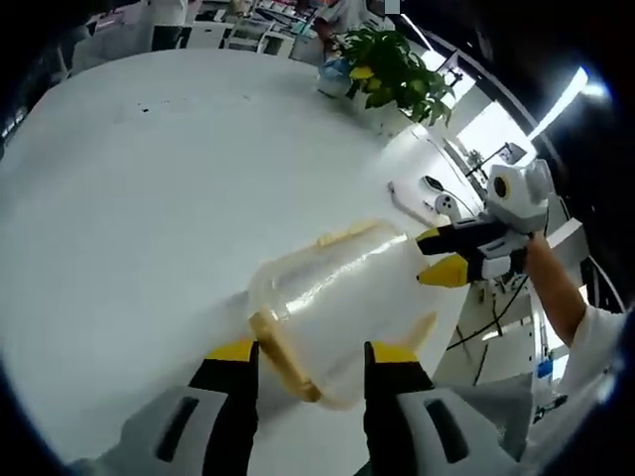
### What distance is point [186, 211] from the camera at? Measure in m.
From the viewpoint of this photo, point [186, 211] is 0.186 metres away.

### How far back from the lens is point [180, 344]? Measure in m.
From where the picture was taken, point [180, 344] is about 0.131 metres away.

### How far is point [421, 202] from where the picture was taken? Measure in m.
The depth of point [421, 202] is 0.443 metres.

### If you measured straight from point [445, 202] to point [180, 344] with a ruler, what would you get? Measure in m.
The 3D distance between point [445, 202] and point [180, 344] comes to 0.624 metres.

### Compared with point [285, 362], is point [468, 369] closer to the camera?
No

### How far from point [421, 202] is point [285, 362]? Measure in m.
The estimated distance from point [421, 202] to point [285, 362] is 0.465 metres.

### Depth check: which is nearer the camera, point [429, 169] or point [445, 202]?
Of point [429, 169] and point [445, 202], the camera is closer to point [445, 202].

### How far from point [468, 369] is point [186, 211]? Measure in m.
Going straight from point [186, 211] to point [468, 369] covers 2.679 metres.

